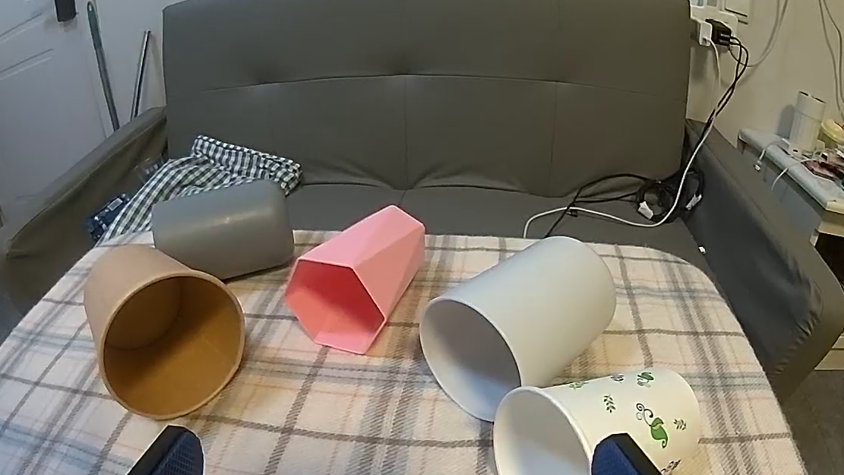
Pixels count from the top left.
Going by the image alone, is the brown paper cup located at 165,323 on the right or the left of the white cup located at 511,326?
Left

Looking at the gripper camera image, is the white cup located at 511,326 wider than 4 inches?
No

